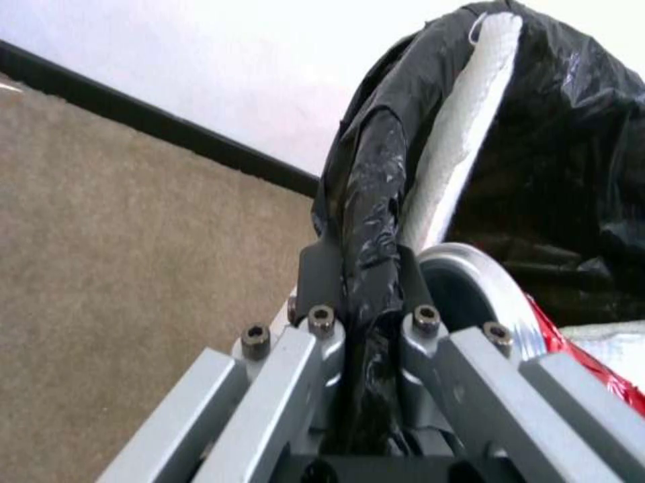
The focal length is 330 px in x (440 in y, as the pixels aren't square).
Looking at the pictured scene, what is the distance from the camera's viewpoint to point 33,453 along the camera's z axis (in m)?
0.369

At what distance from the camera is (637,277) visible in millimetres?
194

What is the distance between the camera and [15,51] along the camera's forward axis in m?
0.514

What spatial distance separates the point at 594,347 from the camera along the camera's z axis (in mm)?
166

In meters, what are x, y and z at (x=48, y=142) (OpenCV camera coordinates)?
(-0.440, -0.118, 0.524)

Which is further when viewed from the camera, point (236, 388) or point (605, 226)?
point (605, 226)

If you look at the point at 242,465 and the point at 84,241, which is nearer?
the point at 242,465

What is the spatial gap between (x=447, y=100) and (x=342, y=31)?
1.611ft

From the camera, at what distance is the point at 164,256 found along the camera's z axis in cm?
54.6

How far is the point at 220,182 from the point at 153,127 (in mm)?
144

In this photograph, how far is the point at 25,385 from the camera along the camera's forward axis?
15.36 inches

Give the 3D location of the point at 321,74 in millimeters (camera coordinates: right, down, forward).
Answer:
(1, -231, 605)

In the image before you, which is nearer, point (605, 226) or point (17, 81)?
point (605, 226)

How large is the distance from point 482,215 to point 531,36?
0.081 meters

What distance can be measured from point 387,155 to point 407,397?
57mm

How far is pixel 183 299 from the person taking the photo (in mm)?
533

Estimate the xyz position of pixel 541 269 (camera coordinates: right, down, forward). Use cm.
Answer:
(13.7, 1.4, 20.2)

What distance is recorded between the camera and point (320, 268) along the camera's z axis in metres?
0.107

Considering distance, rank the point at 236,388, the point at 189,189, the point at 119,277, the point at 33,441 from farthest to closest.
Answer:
the point at 189,189 → the point at 119,277 → the point at 33,441 → the point at 236,388

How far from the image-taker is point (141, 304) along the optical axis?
49.5cm

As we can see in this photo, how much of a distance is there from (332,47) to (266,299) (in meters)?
0.363

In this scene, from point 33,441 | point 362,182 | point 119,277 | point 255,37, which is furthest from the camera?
point 255,37

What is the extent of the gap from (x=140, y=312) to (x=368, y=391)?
49.7cm
